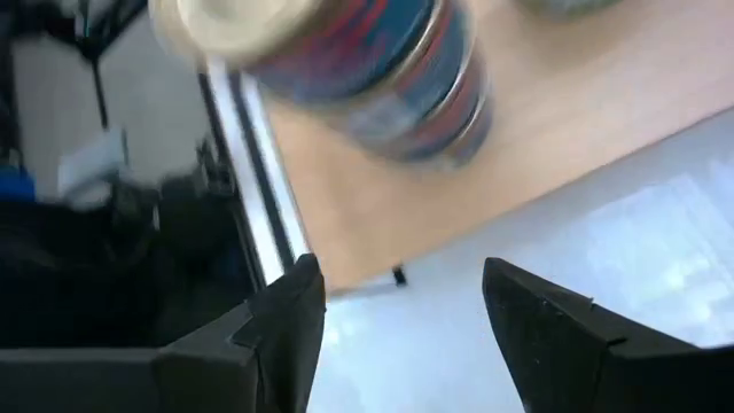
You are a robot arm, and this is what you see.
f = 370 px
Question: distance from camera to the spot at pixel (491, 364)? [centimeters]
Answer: 34.7

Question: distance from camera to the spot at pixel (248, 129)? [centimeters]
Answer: 53.5

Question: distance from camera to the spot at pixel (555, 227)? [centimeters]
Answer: 34.0

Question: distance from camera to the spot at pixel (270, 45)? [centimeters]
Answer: 9.9

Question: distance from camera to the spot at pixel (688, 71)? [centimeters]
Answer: 18.1

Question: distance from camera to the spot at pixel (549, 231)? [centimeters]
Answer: 34.2

